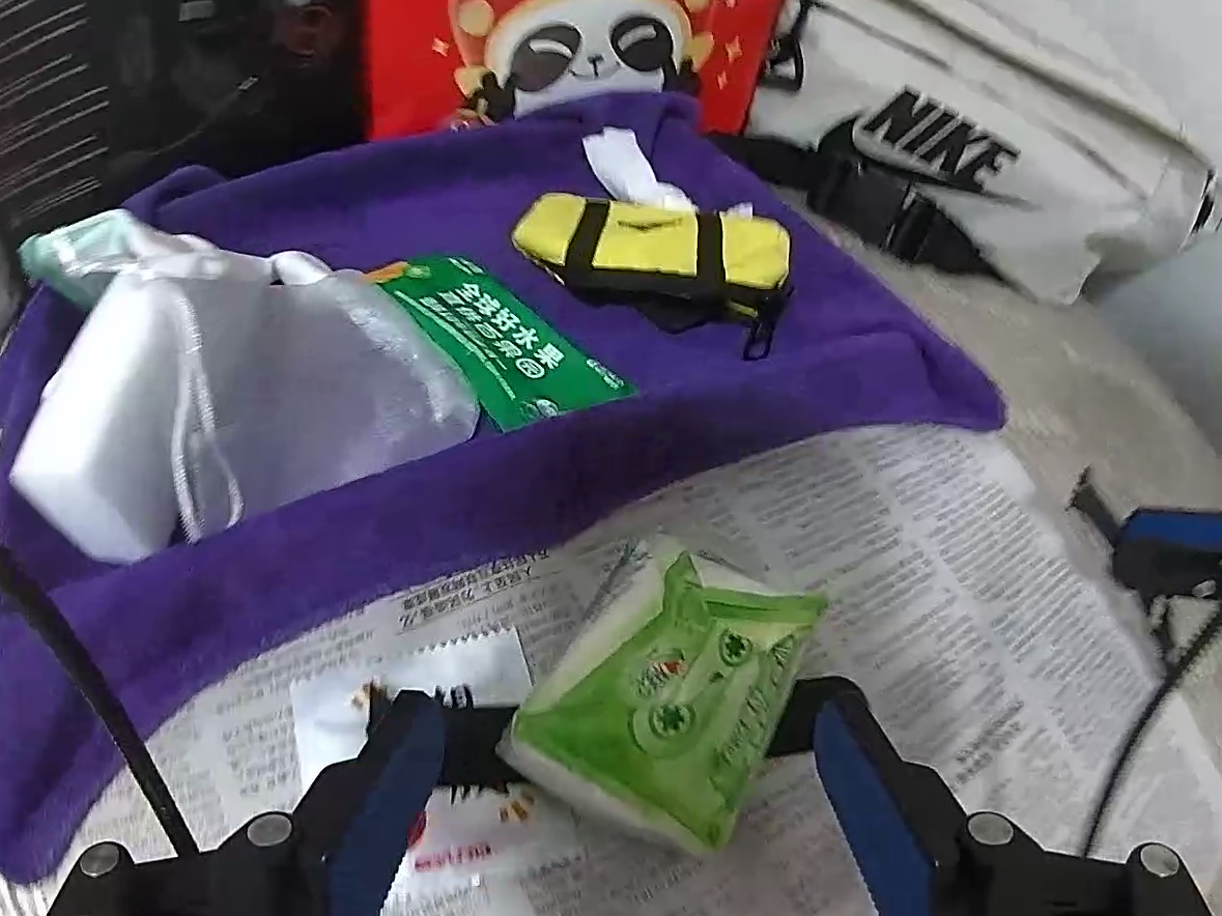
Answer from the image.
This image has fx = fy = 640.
Moving the purple towel at (170, 623) away from the photo's centre by pulling: which side is the puller on, left or right?
[A] right
[B] left
[B] left
To group a napkin with the purple towel at (170, 623), which side of the photo, right or left, should it be placed on?
[A] left
[B] right
[A] left
